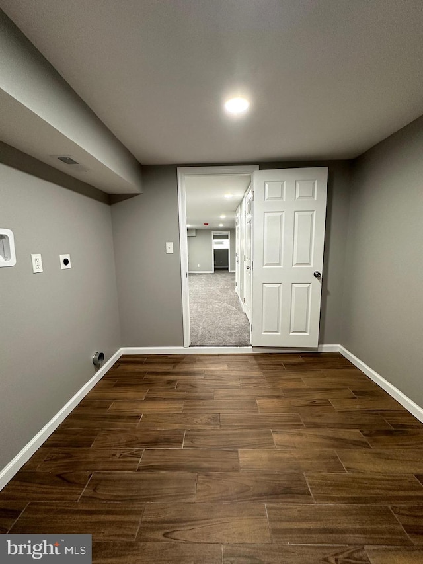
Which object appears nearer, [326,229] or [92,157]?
[92,157]

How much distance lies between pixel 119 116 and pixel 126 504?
7.59 ft

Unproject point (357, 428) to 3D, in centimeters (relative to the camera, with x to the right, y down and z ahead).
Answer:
(105, 106, 159)

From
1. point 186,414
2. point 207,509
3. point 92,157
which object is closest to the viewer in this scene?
point 207,509

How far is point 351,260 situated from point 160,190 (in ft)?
7.51

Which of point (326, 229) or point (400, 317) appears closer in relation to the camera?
point (400, 317)

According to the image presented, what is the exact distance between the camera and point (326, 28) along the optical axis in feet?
3.06

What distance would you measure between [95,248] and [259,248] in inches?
68.3

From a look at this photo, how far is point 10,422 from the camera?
1280 millimetres

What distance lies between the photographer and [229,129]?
1714mm

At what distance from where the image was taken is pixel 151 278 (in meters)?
2.64

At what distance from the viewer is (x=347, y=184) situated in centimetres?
245

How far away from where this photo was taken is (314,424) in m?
1.63

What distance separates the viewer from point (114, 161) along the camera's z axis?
68.8 inches

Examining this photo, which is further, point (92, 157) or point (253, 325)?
point (253, 325)

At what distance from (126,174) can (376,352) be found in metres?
2.86

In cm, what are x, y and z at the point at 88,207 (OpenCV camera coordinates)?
(-117, -71, 210)

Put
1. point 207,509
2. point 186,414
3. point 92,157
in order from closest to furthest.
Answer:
point 207,509 → point 92,157 → point 186,414

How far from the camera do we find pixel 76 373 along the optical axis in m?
1.89

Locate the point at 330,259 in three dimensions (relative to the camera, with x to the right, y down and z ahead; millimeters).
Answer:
(1387, -261, 2564)

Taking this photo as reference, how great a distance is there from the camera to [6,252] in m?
1.29

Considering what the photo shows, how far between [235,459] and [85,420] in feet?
3.87

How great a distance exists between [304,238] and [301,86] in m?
1.43
